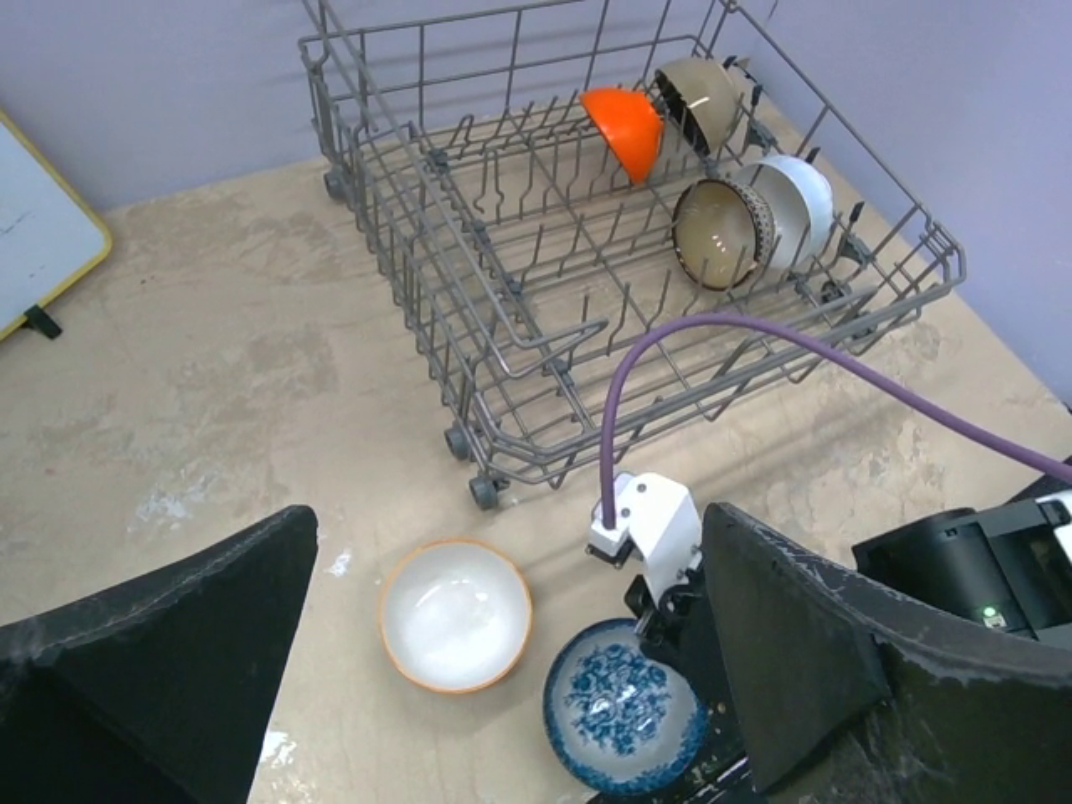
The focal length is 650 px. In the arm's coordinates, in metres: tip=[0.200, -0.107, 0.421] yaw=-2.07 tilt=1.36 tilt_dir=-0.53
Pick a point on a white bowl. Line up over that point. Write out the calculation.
White bowl: at (456, 607)
Where the gripper would land: (453, 706)
Gap right in the picture ≈ -0.003 m
Gap up in the picture ≈ 0.072 m
Picture right, in the arm's axes = (cos(yaw), sin(yaw)) = (cos(-2.07), sin(-2.07)) = (-0.479, -0.878)
Picture up, in the arm's axes = (-sin(yaw), cos(yaw)) = (0.878, -0.479)
Move = gap right * picture right + gap up * picture up = -0.003 * (-0.479, -0.878) + 0.072 * (0.878, -0.479) = (0.065, -0.032) m
New position = tip + move = (0.200, -0.107) + (0.065, -0.032) = (0.265, -0.139) m
Distance to move = sqrt(0.065^2 + (-0.032)^2) = 0.072 m
Lined up to begin with (within 0.02 m)? 0.072 >= 0.02, so no
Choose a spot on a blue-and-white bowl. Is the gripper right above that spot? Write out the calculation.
Blue-and-white bowl: at (623, 719)
Where the gripper would land: (453, 706)
Gap right in the picture ≈ 0.129 m
Gap up in the picture ≈ -0.011 m
Picture right, in the arm's axes = (cos(yaw), sin(yaw)) = (cos(-2.07), sin(-2.07)) = (-0.479, -0.878)
Picture up, in the arm's axes = (-sin(yaw), cos(yaw)) = (0.878, -0.479)
Move = gap right * picture right + gap up * picture up = 0.129 * (-0.479, -0.878) + (-0.011) * (0.878, -0.479) = (-0.071, -0.108) m
New position = tip + move = (0.200, -0.107) + (-0.071, -0.108) = (0.129, -0.215) m
Distance to move = sqrt((-0.071)^2 + (-0.108)^2) = 0.129 m
Lined up (within 0.02 m)? 0.129 >= 0.02, so no
